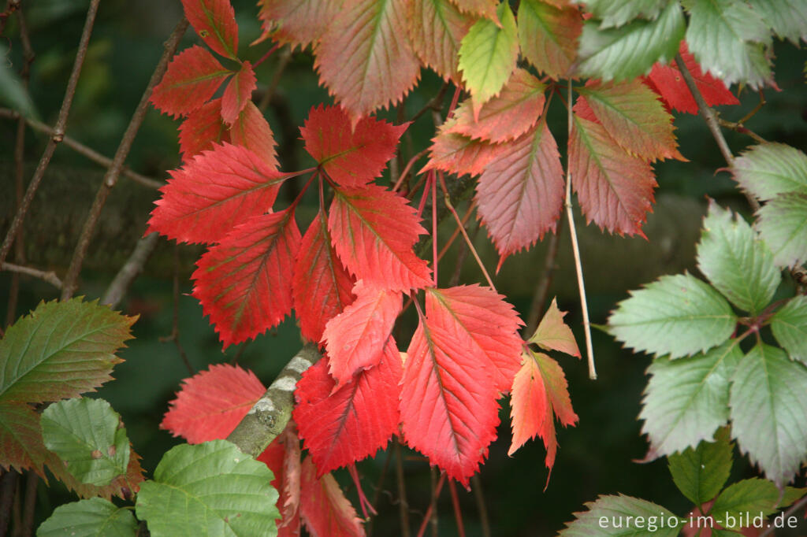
Is the deep red leaflet at 347,410's width bigger than 4.6 in? no
Quick one: the green leaf at 673,317 or the red leaf at 447,399, which is bigger? Answer in a sentence. Physically, out of the red leaf at 447,399 and the green leaf at 673,317, the larger is the red leaf.
Looking at the picture, what's the actual width of the green leaf at 673,317 (inches)? Answer in a sentence. The green leaf at 673,317 measures 1.5 in across.
The red and green leaf at 248,277, length end to end (inches)? Answer in a sentence. Judging from the image, the red and green leaf at 248,277 is about 3.2 in long.
Depth estimate for the green leaf at 673,317, please. Give it in inches. Answer in a sentence. The distance from the camera to the green leaf at 673,317 is 15.7 in.
Does the red leaf at 447,399 surpass 0.9 in in width? yes
In terms of distance to the camera, which is greater: the red and green leaf at 248,277 or the dried stem at 120,162? Answer in a sentence. Given the red and green leaf at 248,277 and the dried stem at 120,162, the farther one from the lens is the dried stem.
